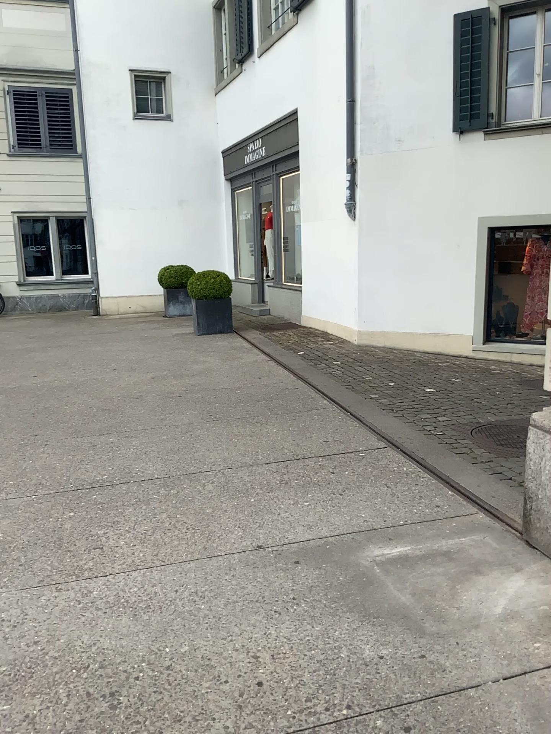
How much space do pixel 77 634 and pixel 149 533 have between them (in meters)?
0.82

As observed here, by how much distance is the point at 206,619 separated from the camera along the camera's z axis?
94.1 inches

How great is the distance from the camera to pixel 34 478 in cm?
396

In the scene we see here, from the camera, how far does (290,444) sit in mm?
4398

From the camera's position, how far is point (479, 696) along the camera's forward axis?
1915 millimetres

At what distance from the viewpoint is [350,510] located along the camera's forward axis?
329 centimetres

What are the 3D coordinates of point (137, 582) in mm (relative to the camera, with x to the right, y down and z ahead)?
(-600, 981, 2684)

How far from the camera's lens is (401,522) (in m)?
3.12

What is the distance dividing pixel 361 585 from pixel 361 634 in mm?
335

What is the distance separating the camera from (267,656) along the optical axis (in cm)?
215

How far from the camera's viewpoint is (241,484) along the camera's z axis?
12.2ft

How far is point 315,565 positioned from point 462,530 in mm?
772

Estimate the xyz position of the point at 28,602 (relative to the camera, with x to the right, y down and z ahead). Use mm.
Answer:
(-1035, 1026, 2574)

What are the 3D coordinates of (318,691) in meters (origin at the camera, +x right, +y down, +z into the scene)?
(0.14, 1.08, 1.98)

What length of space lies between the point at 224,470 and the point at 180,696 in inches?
79.2

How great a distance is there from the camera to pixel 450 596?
2.45 metres
